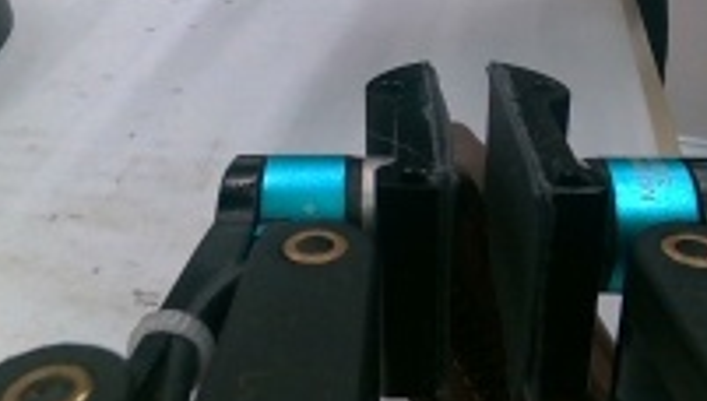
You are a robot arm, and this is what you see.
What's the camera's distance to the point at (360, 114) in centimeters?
30.2
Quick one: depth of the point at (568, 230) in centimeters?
8.1
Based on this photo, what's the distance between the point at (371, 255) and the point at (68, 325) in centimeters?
17.6
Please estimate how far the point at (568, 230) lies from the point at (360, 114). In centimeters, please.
22.6
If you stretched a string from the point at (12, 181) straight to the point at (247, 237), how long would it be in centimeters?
21.7
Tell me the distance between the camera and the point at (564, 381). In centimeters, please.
9.0
